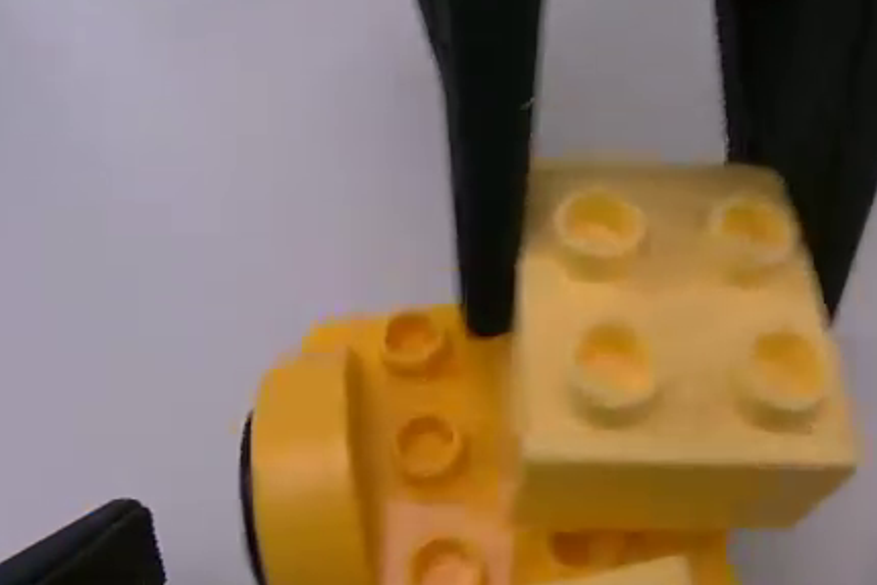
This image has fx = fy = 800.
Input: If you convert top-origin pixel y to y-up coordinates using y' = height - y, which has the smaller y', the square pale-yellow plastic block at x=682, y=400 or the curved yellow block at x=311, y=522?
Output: the curved yellow block
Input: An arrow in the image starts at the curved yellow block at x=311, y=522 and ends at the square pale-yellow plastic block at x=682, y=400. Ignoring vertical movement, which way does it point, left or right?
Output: right
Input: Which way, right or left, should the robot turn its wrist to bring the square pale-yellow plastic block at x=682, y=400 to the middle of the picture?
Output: right
